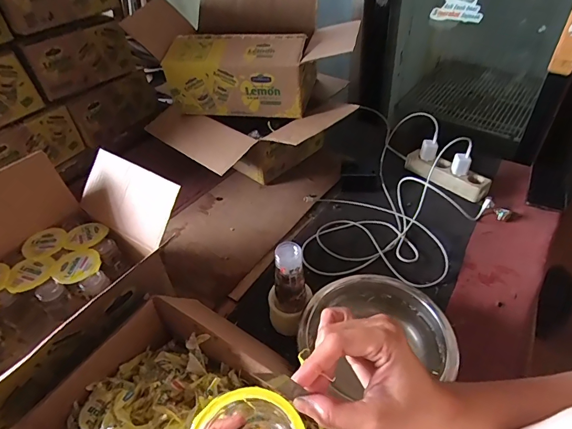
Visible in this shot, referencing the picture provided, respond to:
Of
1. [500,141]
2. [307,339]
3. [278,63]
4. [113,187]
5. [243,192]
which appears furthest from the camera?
[500,141]

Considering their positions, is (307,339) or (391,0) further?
(391,0)

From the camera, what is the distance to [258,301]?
70.7 centimetres

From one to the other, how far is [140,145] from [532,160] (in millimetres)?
1196

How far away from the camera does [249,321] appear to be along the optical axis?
687 mm

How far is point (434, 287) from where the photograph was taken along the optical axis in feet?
2.322

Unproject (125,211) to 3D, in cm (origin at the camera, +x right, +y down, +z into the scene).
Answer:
(-28.6, -0.6, 68.2)

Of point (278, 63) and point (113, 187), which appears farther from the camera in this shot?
point (278, 63)

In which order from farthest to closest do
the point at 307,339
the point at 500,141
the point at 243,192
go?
the point at 500,141, the point at 243,192, the point at 307,339

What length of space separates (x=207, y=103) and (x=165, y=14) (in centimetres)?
32.0

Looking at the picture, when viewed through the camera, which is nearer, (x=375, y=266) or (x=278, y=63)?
(x=375, y=266)

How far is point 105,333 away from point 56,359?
0.072m

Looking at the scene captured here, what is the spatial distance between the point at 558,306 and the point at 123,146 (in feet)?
4.221

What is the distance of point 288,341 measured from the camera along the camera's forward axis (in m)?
0.644

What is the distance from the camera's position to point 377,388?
0.799 ft

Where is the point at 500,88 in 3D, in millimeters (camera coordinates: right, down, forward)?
(751, -441, 1338)

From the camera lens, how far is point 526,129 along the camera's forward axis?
110.7 cm

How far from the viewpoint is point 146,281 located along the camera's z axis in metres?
0.653

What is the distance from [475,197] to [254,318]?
56.1cm

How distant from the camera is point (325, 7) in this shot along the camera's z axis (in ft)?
3.603

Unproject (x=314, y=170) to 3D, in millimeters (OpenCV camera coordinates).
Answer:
(73, -112, 975)

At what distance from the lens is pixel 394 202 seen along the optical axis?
852mm

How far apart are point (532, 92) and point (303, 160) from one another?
33.96 inches
